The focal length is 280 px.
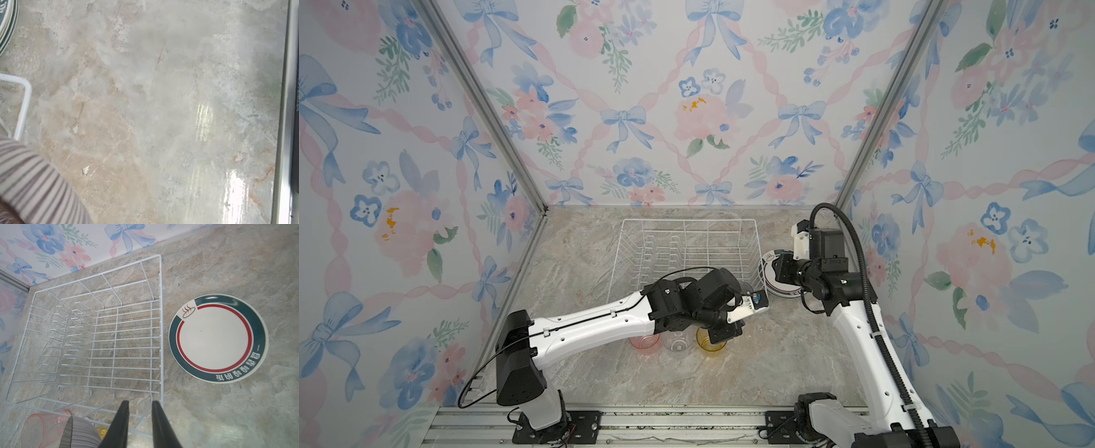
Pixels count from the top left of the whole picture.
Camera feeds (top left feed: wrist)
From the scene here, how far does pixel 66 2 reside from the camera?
0.34m

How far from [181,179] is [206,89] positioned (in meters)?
0.09

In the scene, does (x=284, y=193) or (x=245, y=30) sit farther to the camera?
(x=245, y=30)

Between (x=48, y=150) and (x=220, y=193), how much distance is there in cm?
17.9

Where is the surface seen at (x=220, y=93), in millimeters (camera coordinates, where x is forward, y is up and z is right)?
(319, 17, 71)

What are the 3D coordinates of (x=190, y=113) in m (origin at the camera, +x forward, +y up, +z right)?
(0.311, -0.002, 0.039)

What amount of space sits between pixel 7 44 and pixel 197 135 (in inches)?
8.92

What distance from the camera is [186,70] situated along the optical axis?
32.3 centimetres

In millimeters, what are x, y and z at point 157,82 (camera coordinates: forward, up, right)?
(317, 29, 6)

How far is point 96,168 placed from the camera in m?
0.29

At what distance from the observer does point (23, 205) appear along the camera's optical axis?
64 mm

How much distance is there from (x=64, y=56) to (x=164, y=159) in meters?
0.15

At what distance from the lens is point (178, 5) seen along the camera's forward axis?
34.3 centimetres

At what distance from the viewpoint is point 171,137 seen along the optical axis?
0.30 m

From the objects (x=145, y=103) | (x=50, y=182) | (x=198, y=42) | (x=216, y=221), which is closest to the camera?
(x=50, y=182)

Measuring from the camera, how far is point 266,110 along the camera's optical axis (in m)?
0.32

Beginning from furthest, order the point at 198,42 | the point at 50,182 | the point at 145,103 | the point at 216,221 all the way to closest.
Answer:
1. the point at 198,42
2. the point at 145,103
3. the point at 216,221
4. the point at 50,182

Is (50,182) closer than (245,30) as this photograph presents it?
Yes

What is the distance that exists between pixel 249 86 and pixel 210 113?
4.9 cm

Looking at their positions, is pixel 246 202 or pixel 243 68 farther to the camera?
pixel 243 68

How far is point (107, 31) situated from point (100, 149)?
5.09 inches

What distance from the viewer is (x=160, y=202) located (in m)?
0.28

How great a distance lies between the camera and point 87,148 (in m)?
0.29
